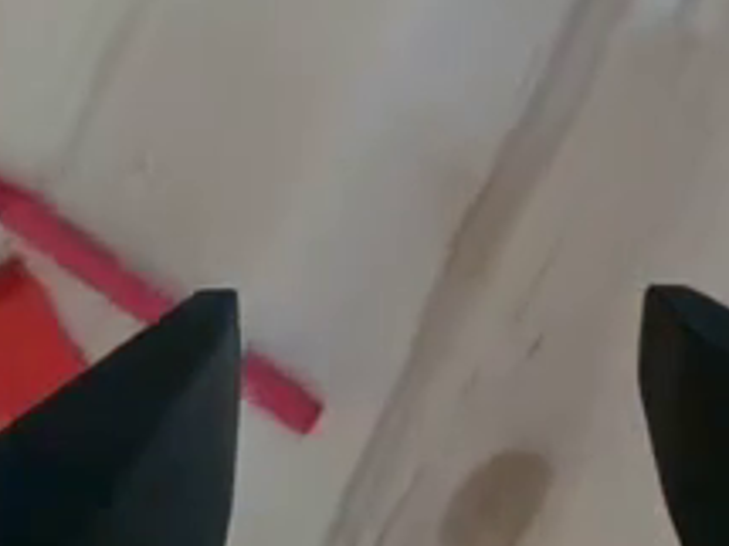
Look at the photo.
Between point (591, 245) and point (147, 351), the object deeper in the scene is point (591, 245).
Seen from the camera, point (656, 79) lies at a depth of 22.4 centimeters.
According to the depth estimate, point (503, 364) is 23.0 centimeters from the camera.
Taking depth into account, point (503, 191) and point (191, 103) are 6.6 centimeters apart.
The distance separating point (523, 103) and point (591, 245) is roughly 3.3 centimeters.
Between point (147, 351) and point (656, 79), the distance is 16.1 centimeters.
